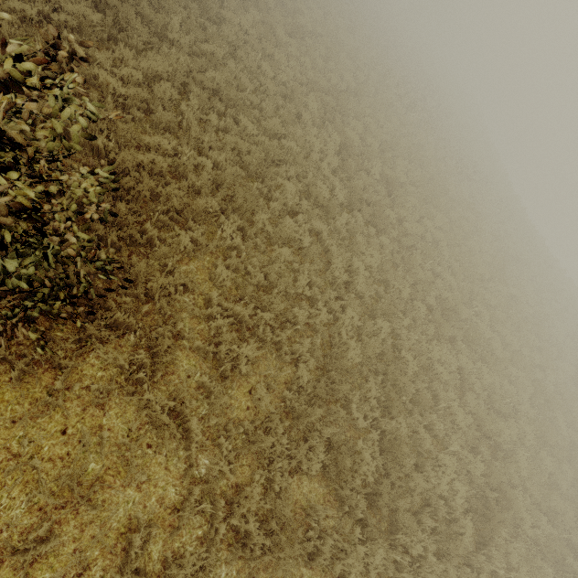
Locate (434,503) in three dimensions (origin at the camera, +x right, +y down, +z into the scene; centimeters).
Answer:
(302, 444, 606)

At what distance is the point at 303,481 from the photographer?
4826 mm

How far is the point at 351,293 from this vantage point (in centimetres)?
785

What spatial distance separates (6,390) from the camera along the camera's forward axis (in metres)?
3.32

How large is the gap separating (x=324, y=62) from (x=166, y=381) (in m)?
15.5

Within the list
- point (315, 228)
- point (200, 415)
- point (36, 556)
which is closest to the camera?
point (36, 556)

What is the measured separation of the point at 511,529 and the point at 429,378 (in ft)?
12.2

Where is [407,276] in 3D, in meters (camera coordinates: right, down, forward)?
(3.82, -0.40, 9.43)

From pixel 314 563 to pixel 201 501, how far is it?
6.17 feet

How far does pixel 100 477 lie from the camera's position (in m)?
3.45

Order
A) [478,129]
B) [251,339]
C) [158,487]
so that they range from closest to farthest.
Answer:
[158,487] < [251,339] < [478,129]

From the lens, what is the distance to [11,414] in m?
3.26

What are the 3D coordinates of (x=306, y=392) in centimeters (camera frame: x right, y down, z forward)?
(30, 178, 502)

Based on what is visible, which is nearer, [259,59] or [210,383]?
[210,383]

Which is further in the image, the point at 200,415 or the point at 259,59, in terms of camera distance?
the point at 259,59

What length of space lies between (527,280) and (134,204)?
2098 centimetres

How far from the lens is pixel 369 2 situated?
32.7 m

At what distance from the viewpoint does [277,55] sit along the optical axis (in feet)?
34.6

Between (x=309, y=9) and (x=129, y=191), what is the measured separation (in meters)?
18.4

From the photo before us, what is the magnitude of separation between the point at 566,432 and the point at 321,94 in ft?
52.1

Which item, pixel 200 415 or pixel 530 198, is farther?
pixel 530 198

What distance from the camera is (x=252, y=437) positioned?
4485 mm

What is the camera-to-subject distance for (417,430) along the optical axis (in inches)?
260
